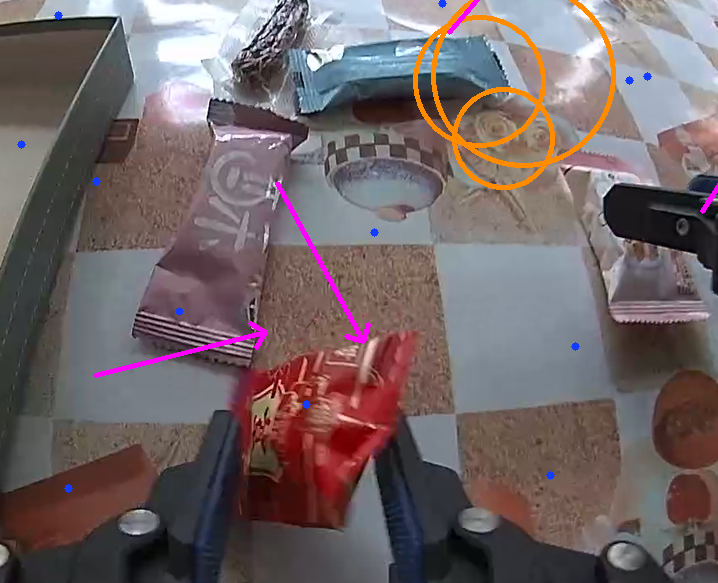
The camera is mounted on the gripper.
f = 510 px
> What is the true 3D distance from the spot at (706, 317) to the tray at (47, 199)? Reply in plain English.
Just about 25.2cm.
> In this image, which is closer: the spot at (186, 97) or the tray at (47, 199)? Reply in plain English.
That would be the tray at (47, 199).
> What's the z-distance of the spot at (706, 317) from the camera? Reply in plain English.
Roughly 17.6cm.
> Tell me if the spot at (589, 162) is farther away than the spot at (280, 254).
yes
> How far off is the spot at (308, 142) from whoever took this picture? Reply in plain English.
I'd estimate 19.3cm.
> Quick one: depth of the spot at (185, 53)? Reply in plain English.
Approximately 20.7cm.
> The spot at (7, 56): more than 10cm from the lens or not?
yes
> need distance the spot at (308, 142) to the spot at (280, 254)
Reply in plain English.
Around 5.1cm.
